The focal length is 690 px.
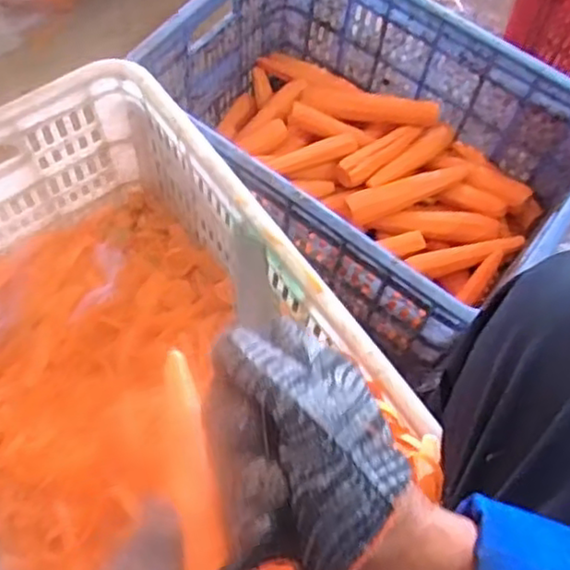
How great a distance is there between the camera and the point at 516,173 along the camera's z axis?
1.008m

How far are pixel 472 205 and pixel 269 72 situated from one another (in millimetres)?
379

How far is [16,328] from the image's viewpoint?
2.709 feet

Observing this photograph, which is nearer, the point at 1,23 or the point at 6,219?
the point at 6,219

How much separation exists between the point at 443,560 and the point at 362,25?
0.840 meters

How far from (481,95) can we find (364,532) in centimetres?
77.0

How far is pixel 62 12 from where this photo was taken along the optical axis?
3.800 ft

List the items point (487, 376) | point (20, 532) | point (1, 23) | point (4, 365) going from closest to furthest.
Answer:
point (487, 376) → point (20, 532) → point (4, 365) → point (1, 23)

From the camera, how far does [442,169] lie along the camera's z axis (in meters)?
0.973

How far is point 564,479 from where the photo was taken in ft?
1.458

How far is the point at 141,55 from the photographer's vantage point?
84.6 cm

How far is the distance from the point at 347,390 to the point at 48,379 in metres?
0.572

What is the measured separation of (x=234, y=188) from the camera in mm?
699

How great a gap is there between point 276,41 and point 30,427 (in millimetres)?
715

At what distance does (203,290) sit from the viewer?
2.775 ft

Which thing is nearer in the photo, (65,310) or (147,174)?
(65,310)

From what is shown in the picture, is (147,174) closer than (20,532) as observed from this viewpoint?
No

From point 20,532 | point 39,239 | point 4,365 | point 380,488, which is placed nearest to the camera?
point 380,488

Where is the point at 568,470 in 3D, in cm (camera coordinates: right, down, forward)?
(18.2, 11.9, 44.6)

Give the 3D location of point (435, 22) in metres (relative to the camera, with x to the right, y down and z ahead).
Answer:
(0.198, -0.345, 0.910)

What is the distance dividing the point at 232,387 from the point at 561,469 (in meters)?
0.241

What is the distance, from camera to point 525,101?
2.969 ft

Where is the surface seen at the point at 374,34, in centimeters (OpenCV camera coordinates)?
(12.9, -35.9, 99.0)
